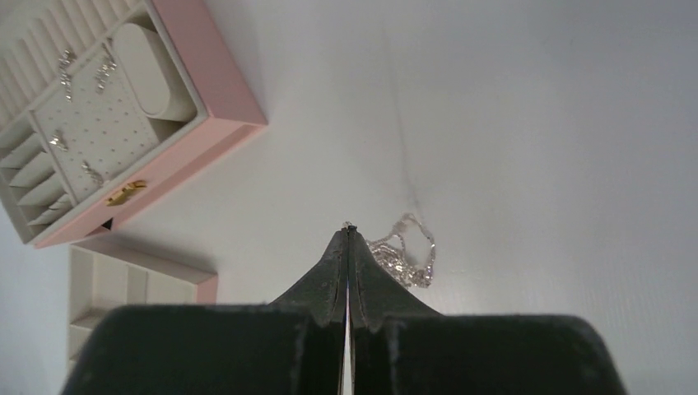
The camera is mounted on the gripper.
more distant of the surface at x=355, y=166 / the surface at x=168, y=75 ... The surface at x=355, y=166.
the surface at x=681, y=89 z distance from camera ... 239 millimeters.
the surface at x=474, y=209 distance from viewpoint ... 286 millimeters.
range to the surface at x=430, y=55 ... 280 millimeters.
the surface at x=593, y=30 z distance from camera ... 249 millimeters.
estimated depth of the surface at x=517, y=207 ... 277 millimeters.
